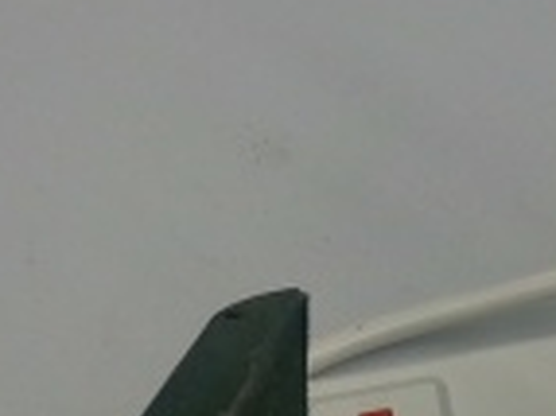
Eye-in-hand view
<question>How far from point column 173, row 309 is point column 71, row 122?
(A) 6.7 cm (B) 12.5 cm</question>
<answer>A</answer>
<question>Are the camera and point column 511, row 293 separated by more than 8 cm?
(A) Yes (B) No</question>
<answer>A</answer>
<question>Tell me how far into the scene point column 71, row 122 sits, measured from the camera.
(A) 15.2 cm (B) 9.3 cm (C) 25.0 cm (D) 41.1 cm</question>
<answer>C</answer>
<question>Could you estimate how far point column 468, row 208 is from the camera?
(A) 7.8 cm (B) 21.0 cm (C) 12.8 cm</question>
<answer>B</answer>
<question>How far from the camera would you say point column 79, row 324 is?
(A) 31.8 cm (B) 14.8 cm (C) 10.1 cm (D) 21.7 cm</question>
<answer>D</answer>
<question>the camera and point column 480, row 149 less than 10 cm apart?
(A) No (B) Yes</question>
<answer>A</answer>
